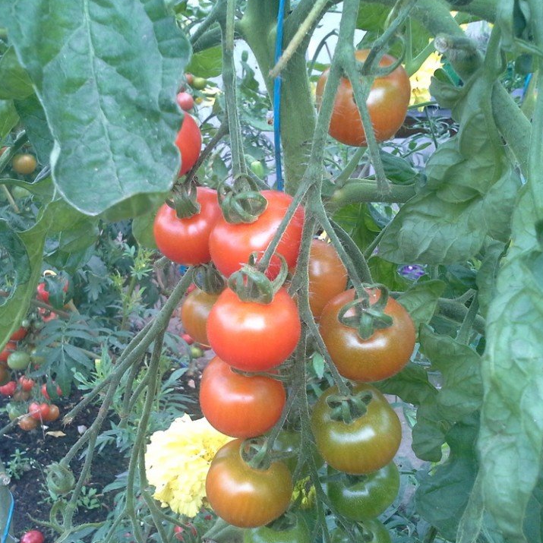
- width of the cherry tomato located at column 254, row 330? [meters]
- 0.034 m
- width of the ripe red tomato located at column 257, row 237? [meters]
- 0.039 m
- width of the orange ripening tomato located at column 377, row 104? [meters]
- 0.038 m
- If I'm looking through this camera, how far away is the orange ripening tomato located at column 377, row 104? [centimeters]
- 36.7 cm
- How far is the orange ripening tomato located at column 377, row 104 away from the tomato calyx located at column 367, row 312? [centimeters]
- 8.8 cm
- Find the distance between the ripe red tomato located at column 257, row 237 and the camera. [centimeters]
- 33.3 cm
